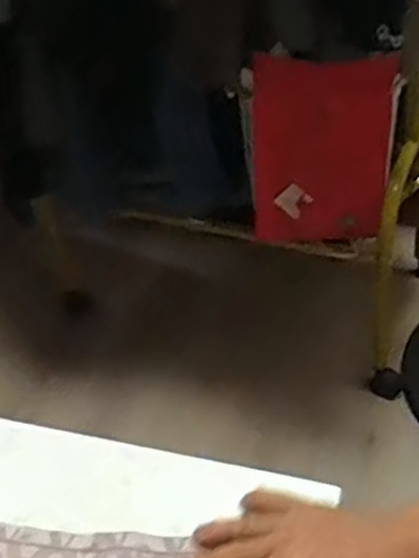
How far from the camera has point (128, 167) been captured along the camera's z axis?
116.0 cm

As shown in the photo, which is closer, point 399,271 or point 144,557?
point 144,557

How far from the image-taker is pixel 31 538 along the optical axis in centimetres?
58.6

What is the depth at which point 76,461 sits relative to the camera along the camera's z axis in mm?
640

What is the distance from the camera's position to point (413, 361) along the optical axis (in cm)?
123.3

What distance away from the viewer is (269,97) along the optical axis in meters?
0.969

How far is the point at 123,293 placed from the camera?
1320mm

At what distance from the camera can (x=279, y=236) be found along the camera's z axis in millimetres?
1138

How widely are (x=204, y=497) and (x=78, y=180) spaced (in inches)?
27.10

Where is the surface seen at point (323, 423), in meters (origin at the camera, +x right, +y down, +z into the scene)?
(0.184, 0.232, 1.256)

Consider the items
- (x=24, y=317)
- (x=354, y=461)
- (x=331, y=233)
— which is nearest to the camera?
(x=331, y=233)

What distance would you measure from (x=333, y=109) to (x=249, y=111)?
4.05 inches

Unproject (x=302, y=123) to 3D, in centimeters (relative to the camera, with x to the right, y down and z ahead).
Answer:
(11.5, -19.1, 99.7)

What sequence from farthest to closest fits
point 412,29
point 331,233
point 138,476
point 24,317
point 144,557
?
point 24,317
point 331,233
point 412,29
point 138,476
point 144,557

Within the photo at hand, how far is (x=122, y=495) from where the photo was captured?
2.073 feet

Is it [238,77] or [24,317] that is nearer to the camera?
[238,77]

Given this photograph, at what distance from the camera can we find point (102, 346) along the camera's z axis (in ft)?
4.538

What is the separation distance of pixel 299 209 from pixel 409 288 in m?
0.427

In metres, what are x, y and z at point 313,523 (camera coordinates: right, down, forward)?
(0.072, 0.170, 0.535)

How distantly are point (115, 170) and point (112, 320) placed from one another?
29.4 centimetres

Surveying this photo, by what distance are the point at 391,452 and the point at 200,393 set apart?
35.2 centimetres

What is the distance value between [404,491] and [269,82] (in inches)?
25.09

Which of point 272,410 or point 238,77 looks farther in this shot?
point 272,410
